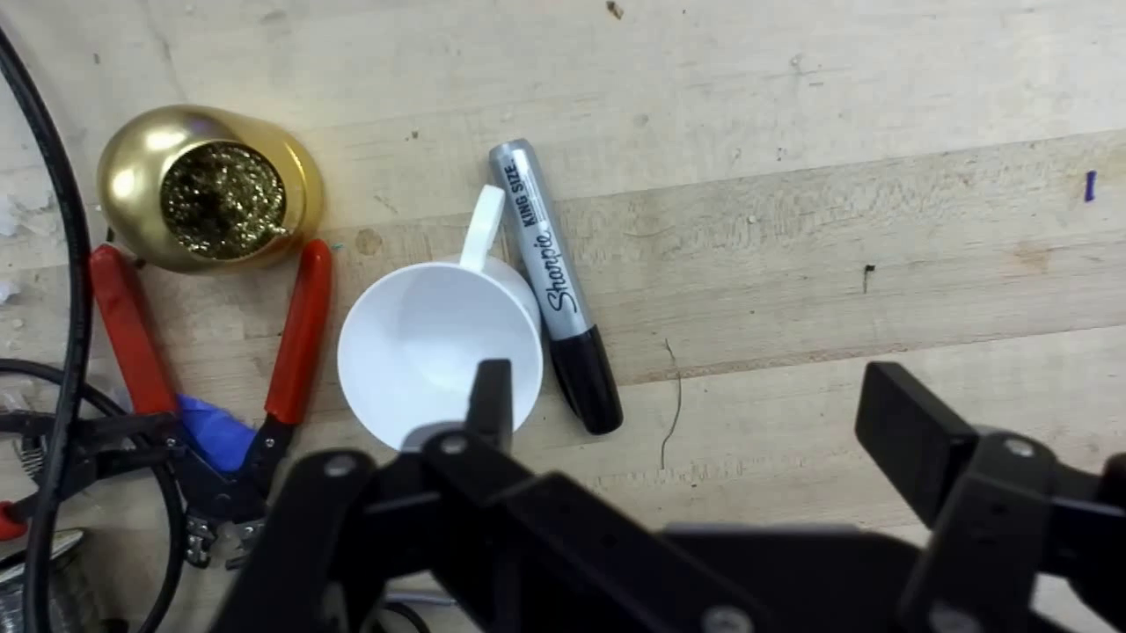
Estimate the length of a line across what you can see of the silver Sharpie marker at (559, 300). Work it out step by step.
Physical span ≈ 13.8 cm
Edge pixels: (505, 142), (605, 433)
Span in pixels = √((605 − 505)² + (433 − 142)²) = 308 px
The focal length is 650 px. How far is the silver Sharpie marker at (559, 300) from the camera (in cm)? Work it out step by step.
Depth = focal length × physical span ÷ span in pixels = 650 × 13.8 ÷ 308 = 29.1 cm
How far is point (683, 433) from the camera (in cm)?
32.1
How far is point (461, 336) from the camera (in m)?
0.297
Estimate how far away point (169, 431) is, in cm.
30.7
